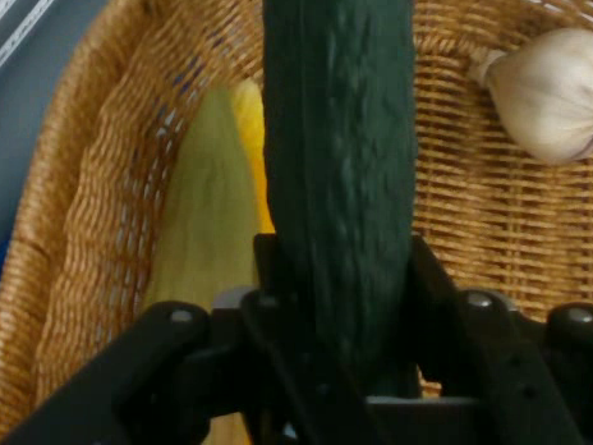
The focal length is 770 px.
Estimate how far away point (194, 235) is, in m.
0.255
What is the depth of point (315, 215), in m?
0.144
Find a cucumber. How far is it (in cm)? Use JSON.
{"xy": [339, 51], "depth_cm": 13.8}
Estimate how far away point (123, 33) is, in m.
0.272
